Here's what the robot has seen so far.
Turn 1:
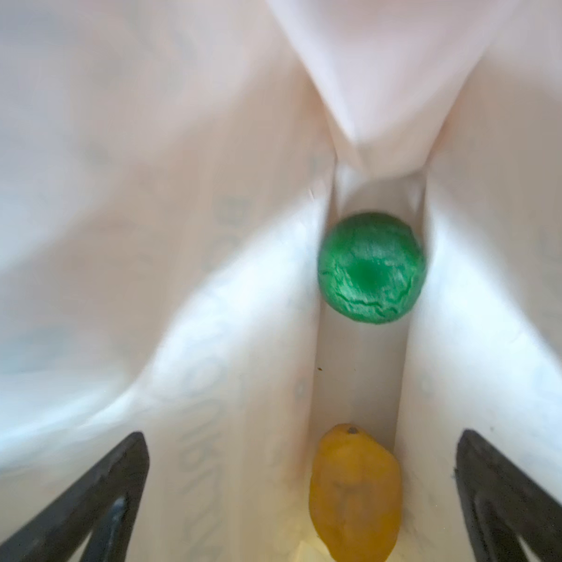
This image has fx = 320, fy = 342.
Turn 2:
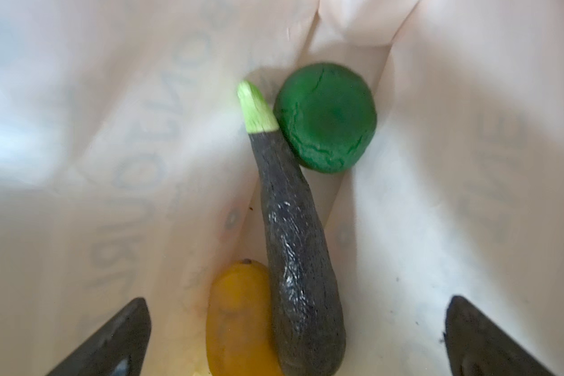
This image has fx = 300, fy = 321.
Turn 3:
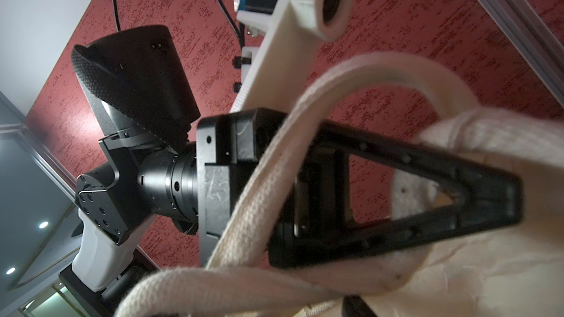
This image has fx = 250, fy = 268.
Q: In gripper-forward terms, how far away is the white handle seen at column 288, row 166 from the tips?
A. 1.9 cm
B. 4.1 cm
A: A
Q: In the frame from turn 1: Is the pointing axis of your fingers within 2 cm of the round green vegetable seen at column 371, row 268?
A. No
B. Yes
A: A
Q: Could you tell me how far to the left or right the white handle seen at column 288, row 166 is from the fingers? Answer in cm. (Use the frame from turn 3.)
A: 1.3 cm right
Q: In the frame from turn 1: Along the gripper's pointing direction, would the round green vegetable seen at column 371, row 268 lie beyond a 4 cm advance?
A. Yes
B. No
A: A
